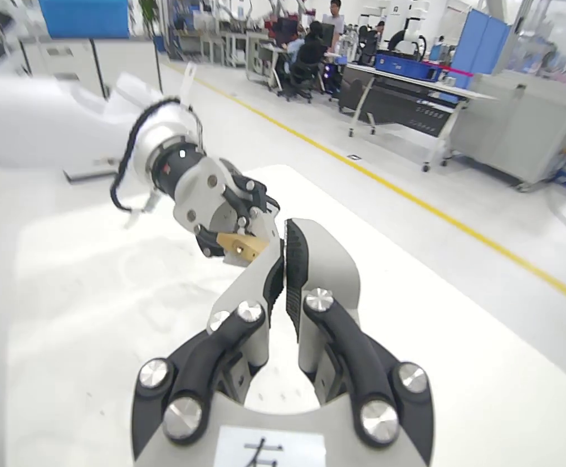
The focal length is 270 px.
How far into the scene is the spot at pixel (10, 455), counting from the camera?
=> 21.6 centimetres.
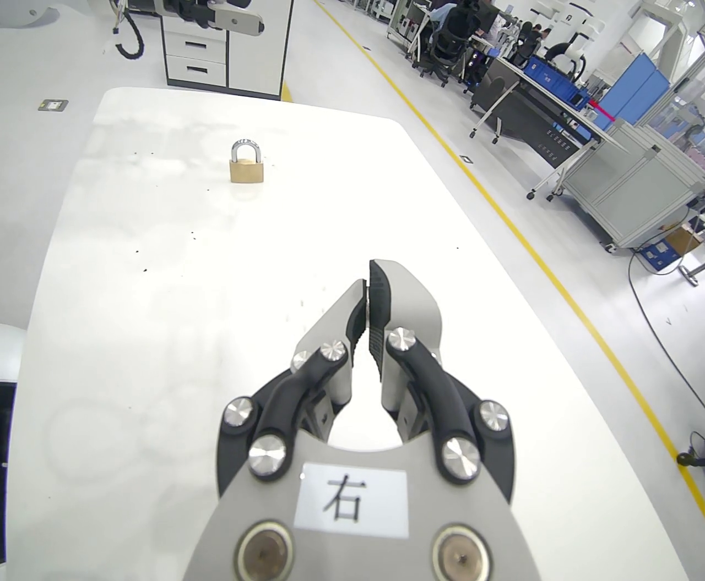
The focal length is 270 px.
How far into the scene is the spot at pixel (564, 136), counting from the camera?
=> 227.7 centimetres.
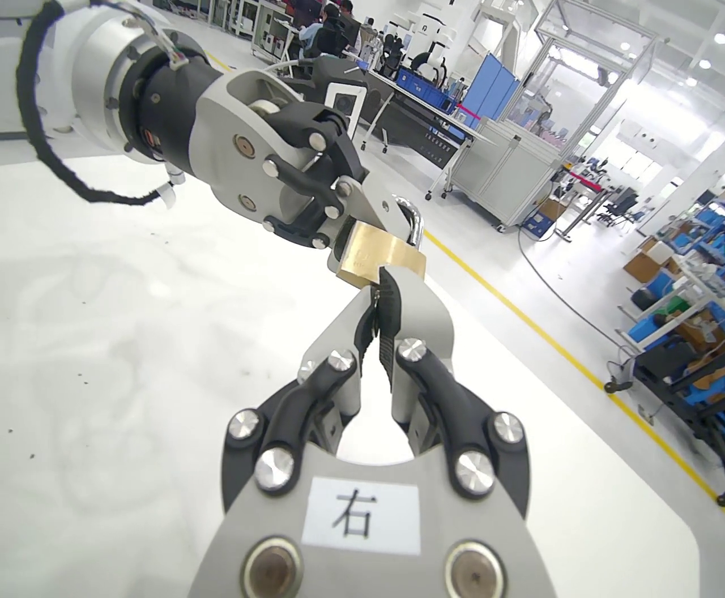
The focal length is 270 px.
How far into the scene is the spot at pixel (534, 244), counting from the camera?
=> 305.3 centimetres.
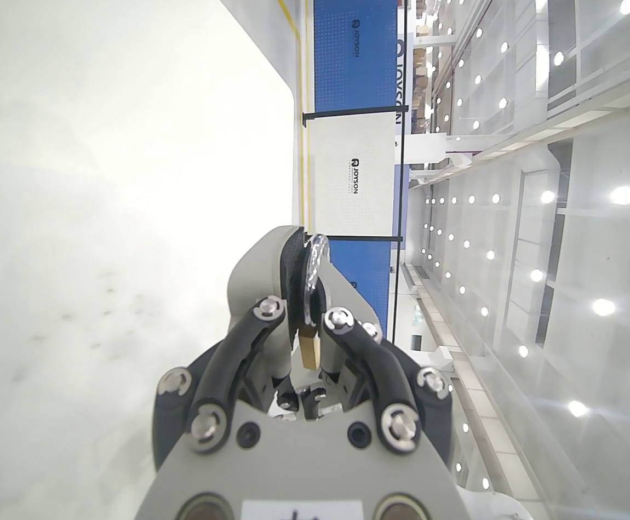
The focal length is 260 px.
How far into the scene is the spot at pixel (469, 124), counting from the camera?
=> 952.7 centimetres.
